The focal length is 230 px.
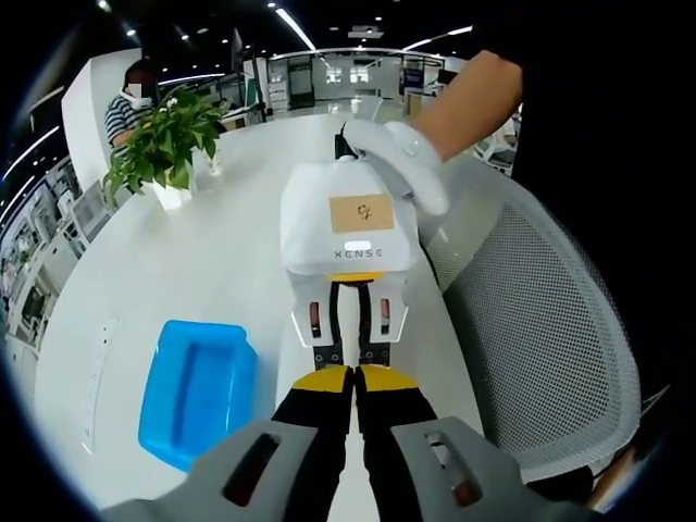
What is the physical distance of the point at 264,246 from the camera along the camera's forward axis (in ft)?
1.229

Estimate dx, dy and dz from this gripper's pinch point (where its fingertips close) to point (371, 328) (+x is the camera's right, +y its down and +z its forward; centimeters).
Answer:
(1.0, -1.0, 4.4)

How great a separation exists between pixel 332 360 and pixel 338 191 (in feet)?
0.404

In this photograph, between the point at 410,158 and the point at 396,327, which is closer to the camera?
the point at 410,158

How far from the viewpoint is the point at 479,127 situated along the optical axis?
18.8cm

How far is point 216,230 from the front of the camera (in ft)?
1.377

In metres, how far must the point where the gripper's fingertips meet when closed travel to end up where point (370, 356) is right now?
0.047

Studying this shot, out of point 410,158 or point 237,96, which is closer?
point 410,158

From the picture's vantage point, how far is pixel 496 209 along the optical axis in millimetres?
264

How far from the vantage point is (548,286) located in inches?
6.84

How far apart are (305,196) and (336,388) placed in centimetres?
8.2

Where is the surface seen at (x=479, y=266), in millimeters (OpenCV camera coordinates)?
(175, 8, 284)

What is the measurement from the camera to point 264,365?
22.9 centimetres

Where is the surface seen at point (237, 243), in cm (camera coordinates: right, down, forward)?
(-21.1, -3.4, 38.4)

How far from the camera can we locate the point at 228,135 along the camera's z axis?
1238 mm

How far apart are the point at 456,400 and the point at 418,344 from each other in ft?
0.267

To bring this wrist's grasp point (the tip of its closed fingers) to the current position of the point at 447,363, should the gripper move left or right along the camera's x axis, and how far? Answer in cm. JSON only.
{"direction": "right", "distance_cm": 10.3}

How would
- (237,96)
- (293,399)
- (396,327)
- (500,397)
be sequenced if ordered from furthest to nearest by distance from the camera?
(237,96) > (500,397) > (396,327) > (293,399)

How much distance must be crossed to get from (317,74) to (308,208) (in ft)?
20.892

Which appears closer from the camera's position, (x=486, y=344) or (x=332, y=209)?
(x=332, y=209)

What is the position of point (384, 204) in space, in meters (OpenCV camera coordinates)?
(0.013, -0.023, 0.090)

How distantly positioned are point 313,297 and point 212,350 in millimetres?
188

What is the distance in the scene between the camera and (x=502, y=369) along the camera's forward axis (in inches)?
7.74

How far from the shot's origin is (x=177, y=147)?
37.9cm

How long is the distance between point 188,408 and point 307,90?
253.91 inches

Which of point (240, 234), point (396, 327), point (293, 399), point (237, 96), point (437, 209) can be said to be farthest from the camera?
point (237, 96)

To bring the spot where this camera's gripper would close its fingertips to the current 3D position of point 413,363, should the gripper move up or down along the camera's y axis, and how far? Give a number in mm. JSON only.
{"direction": "down", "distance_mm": 53}
